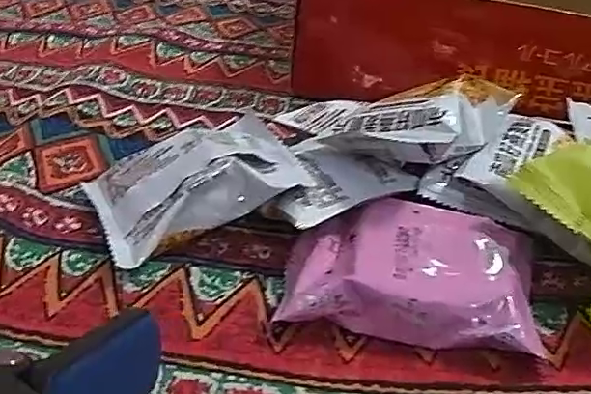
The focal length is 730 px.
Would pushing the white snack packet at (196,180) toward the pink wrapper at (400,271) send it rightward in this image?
yes
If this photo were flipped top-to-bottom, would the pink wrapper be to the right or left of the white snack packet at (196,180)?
right
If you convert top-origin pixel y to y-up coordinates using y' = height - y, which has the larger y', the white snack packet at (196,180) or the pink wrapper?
the white snack packet
